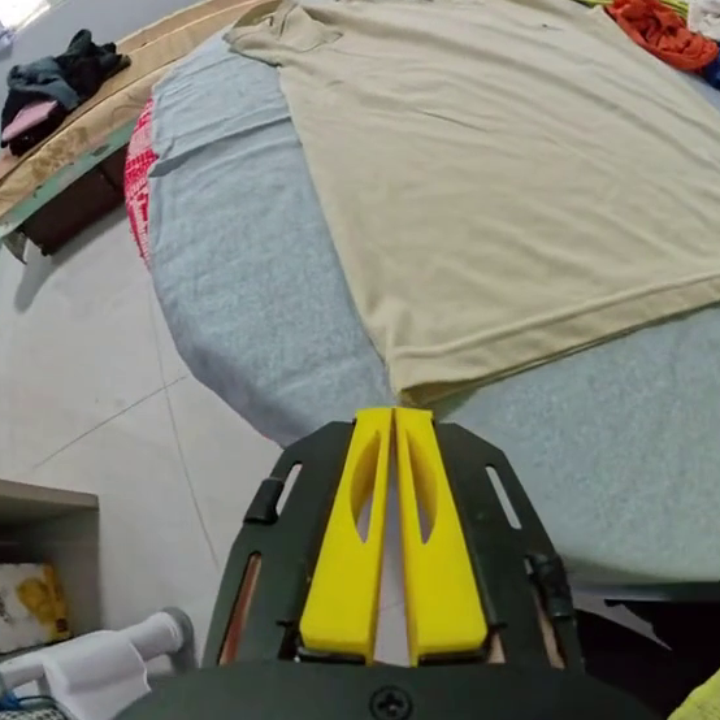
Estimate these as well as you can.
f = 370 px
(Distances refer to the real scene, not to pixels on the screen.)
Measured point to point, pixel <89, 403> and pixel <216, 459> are 703 millimeters apart.
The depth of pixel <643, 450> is 182 millimeters.
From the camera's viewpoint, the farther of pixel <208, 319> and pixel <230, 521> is pixel <230, 521>.
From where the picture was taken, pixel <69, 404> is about 1345 millimeters away.
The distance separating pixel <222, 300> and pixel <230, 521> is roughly 1055 millimeters.
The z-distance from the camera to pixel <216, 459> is 1182 millimeters.
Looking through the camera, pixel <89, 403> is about 1331 millimeters away.
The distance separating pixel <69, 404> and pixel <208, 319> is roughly 1619 millimeters.
